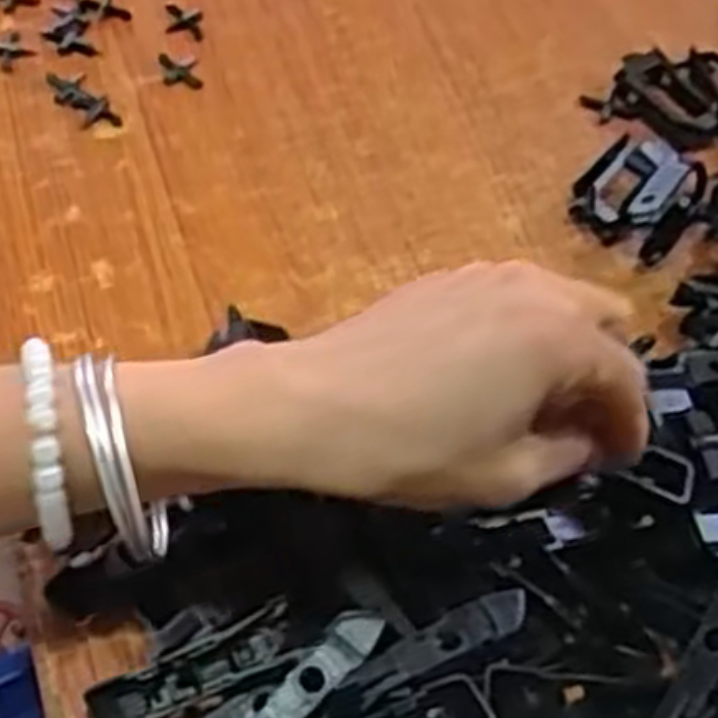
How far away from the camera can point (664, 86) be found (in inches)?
22.14

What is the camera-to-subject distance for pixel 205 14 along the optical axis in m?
0.553

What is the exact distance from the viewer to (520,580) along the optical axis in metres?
0.387

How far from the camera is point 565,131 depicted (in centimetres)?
54.7

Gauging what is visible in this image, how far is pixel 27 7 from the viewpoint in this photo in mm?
535

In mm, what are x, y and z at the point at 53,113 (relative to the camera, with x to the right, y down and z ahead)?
(-130, -104, 509)

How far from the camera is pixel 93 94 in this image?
51.7 cm

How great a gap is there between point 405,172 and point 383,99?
42mm

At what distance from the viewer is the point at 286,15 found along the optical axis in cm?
56.6

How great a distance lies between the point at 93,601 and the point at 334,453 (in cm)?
12.0

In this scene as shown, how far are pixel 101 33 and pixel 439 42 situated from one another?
0.152 meters

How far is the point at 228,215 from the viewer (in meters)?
0.496

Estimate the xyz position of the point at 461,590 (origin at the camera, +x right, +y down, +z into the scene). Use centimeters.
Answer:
(3.0, 7.1, 38.3)

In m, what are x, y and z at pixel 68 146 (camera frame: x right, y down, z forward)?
(-0.121, -0.089, 0.501)

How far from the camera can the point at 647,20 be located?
0.585m
